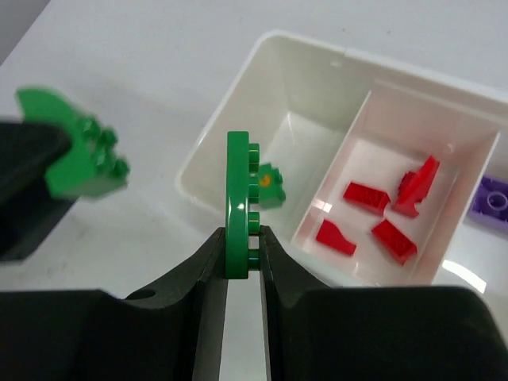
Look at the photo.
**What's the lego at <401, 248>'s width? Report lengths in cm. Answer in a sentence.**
The physical width of the lego at <401, 248> comes out to 1.8 cm.

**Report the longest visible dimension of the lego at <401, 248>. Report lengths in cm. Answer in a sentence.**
The overall length of the lego at <401, 248> works out to 3.3 cm.

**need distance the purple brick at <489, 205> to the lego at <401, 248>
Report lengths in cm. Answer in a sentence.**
The actual distance between the purple brick at <489, 205> and the lego at <401, 248> is close to 6.9 cm.

